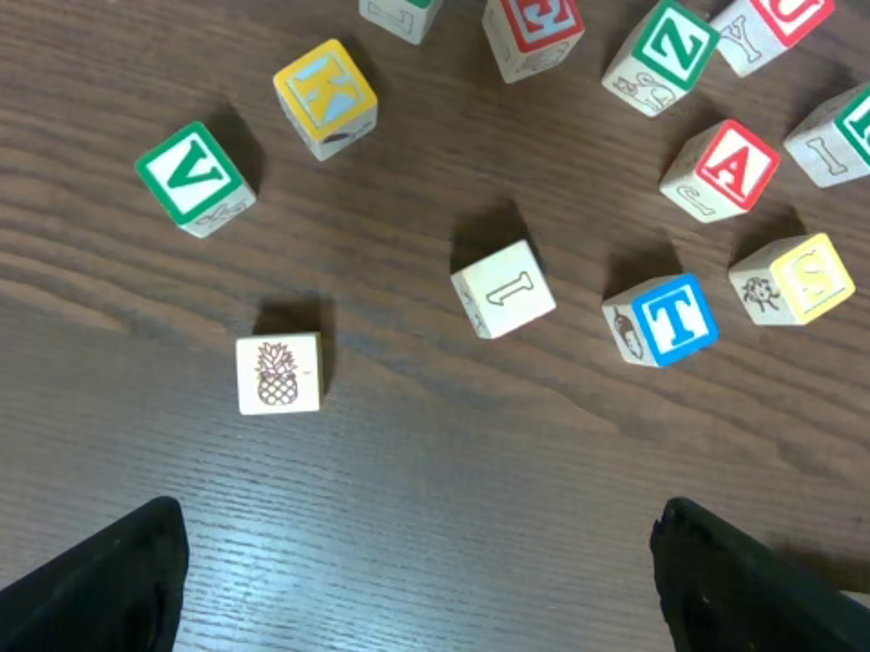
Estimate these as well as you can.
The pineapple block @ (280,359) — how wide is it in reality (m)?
0.031
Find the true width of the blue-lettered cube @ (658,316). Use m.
0.039
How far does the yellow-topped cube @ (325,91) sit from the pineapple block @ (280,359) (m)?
0.104
